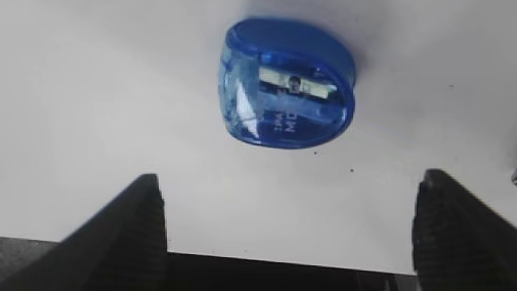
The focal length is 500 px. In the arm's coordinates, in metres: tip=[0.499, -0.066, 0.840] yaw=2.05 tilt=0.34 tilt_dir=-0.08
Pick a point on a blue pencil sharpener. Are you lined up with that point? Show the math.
Blue pencil sharpener: at (286, 72)
Spot straight below the gripper: (303, 103)
Offset right in the picture ≈ -0.005 m
Offset up in the picture ≈ 0.009 m
Picture right, in the arm's axes = (cos(yaw), sin(yaw)) = (cos(2.05), sin(2.05)) = (-0.461, 0.887)
Picture up, in the arm's axes = (-sin(yaw), cos(yaw)) = (-0.887, -0.461)
Move = offset right × picture right + offset up × picture up = -0.005 × (-0.461, 0.887) + 0.009 × (-0.887, -0.461) = (-0.006, -0.009) m
New position = tip + move = (0.499, -0.066) + (-0.006, -0.009) = (0.493, -0.075) m
Distance to move = √((-0.006)² + (-0.009)²) = 0.011 m
Lined up (within 0.02 m)? 0.011 < 0.02, so yes
